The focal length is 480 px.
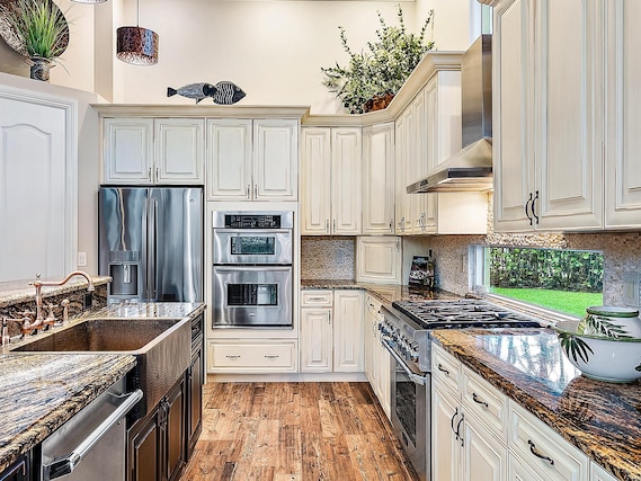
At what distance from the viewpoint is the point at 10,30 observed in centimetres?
395

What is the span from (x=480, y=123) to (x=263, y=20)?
10.5ft

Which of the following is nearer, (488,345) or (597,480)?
(597,480)

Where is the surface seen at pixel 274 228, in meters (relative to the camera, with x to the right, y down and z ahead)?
(-0.42, -0.11, 4.34)

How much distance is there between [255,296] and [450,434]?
8.47 feet

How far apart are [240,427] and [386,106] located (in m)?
2.98

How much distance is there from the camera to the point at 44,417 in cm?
106

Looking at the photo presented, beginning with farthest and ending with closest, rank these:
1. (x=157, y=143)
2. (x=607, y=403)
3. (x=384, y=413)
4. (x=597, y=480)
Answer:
(x=157, y=143) > (x=384, y=413) > (x=607, y=403) > (x=597, y=480)

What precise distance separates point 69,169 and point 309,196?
2.16m

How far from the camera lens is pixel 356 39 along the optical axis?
504 cm

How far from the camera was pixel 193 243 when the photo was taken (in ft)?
13.8

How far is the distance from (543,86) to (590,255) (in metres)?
0.89

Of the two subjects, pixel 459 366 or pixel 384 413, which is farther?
pixel 384 413

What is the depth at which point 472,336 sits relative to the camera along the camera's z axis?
7.01 feet

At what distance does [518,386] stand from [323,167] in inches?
136

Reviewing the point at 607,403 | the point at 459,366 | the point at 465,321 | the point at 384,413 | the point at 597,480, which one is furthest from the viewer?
the point at 384,413

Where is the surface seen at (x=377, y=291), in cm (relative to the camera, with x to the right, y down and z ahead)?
(48, 42, 399)

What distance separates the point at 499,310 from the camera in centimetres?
270

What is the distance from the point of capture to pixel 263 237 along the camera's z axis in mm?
4328

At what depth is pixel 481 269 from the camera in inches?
137

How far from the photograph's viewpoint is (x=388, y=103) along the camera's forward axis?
4.41m

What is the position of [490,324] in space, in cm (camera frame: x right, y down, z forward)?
(82, 41, 232)

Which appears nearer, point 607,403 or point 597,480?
point 597,480
